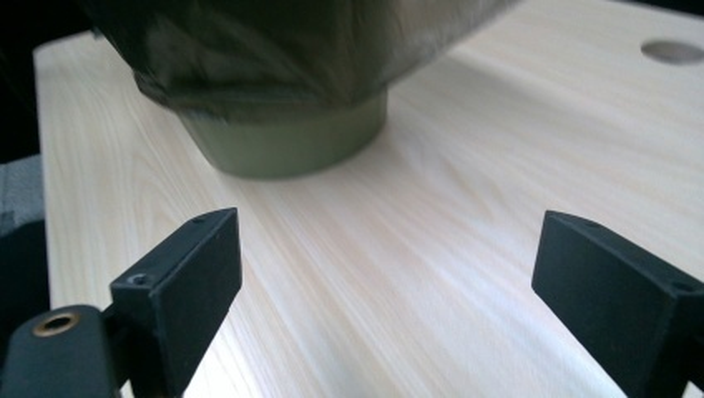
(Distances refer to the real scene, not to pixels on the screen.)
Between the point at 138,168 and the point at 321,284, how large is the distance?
188 millimetres

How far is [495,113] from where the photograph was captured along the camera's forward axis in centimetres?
28.9

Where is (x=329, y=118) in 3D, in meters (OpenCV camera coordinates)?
(-0.014, -0.052, 0.236)

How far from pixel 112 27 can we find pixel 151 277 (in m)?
0.171

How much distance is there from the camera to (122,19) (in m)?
0.170

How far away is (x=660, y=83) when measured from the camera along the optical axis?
0.297 meters

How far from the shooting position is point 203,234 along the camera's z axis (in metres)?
0.078

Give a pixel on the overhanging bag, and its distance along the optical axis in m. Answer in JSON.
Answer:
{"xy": [274, 40], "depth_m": 0.172}

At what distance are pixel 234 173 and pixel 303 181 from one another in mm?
52

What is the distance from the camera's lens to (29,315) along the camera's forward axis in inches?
11.38

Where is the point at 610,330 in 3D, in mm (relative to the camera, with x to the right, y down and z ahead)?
(53, 27, 74)

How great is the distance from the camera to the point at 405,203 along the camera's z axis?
0.234 meters

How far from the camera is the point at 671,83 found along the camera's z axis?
0.295 metres

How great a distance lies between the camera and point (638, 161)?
0.239 meters

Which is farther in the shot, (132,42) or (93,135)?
(93,135)

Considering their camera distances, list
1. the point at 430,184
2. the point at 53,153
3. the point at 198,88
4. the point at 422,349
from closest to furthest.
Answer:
the point at 422,349 < the point at 198,88 < the point at 430,184 < the point at 53,153

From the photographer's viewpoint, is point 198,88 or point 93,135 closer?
point 198,88

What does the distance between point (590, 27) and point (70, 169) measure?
0.515m
